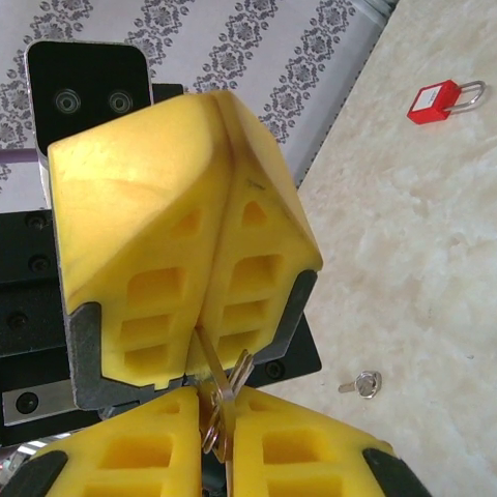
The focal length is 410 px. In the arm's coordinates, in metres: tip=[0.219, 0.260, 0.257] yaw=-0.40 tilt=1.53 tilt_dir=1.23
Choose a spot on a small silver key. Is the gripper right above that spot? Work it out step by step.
Small silver key: pixel (227, 393)
Where the gripper would land: (213, 406)
Offset right in the picture ≈ 0.014 m
Offset up in the picture ≈ -0.010 m (as if seen from straight overhead; perspective puts the point's pixel above the landing spot)
Picture right, in the arm's axes = (cos(yaw), sin(yaw)) = (cos(-0.40), sin(-0.40)) = (0.921, -0.389)
Picture up, in the arm's axes = (-sin(yaw), cos(yaw)) = (0.389, 0.921)
Move = offset right · picture right + offset up · picture up = 0.014 · (0.921, -0.389) + (-0.010) · (0.389, 0.921) = (0.009, -0.015) m
Goal = tip + move = (0.219, 0.260) + (0.009, -0.015) = (0.228, 0.245) m
Length of the move = √(0.009² + (-0.015)²) = 0.017 m
Lined up (within 0.02 m)? 0.017 < 0.02, so yes
